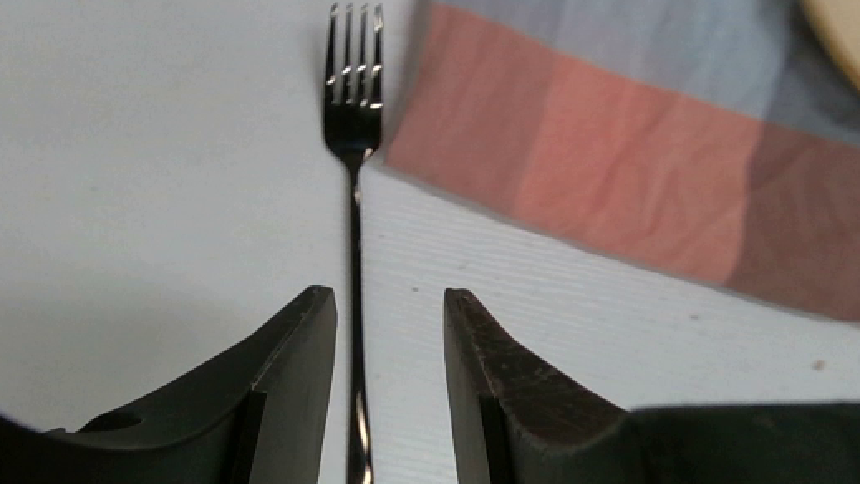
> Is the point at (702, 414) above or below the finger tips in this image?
The point at (702, 414) appears below the finger tips in the image.
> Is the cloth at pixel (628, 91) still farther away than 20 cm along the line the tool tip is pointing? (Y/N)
N
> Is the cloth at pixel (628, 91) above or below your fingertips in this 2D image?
The cloth at pixel (628, 91) appears above the fingertips in the 2D image.
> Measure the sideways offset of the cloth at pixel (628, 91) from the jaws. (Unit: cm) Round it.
10 cm right, more or less.
